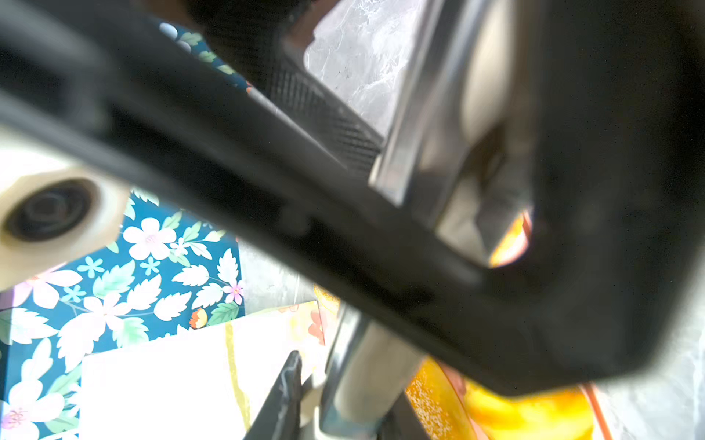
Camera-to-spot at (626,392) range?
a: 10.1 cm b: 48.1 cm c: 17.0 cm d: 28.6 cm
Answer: c
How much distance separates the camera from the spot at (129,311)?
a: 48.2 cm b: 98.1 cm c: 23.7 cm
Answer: a
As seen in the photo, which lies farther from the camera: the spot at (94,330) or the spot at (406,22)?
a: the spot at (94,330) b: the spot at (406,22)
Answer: a
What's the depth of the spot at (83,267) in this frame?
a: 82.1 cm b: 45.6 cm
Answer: b
